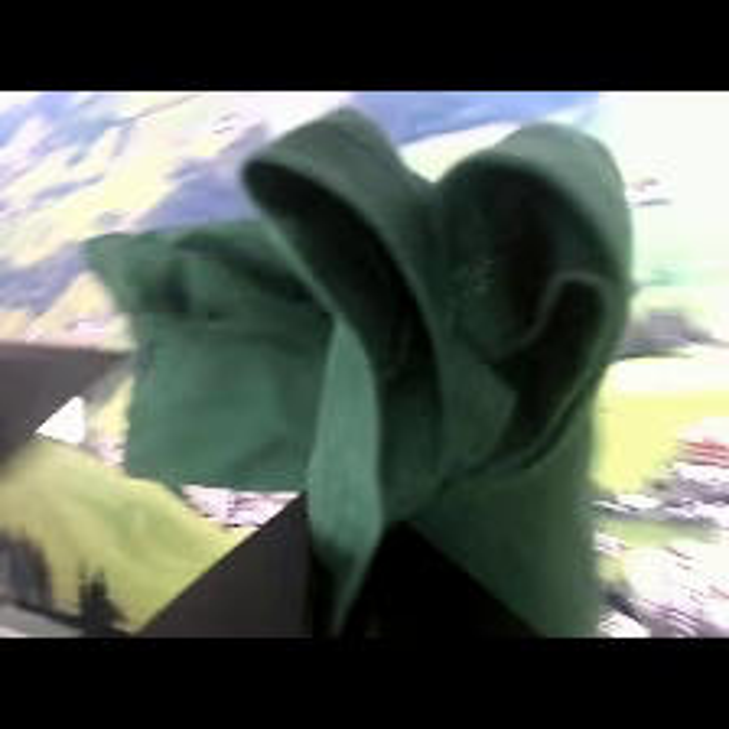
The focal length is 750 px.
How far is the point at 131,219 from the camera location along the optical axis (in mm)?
623

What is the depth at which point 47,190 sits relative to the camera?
0.686 meters

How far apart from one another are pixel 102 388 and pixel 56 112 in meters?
0.249

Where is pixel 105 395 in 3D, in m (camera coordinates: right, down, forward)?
(-0.188, -0.008, 0.666)

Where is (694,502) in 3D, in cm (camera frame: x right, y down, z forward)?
(20.0, 5.2, 39.6)

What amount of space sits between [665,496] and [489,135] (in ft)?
0.745

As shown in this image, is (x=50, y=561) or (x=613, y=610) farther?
(x=50, y=561)

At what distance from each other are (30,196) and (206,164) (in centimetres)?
22.7

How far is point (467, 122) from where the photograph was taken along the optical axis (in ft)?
1.455

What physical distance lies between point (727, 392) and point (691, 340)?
0.104 feet

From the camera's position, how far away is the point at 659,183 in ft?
1.269

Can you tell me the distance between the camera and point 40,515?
0.741m

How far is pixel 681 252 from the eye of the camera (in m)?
0.385

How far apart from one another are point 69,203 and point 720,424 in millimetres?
547

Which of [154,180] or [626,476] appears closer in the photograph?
[626,476]

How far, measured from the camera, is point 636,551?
1.368ft

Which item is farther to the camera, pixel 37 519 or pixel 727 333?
pixel 37 519

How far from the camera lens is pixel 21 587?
786mm

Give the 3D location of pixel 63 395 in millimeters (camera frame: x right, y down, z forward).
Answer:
(-238, -9, 700)

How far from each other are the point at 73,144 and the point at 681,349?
1.723 ft

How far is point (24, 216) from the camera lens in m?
0.707
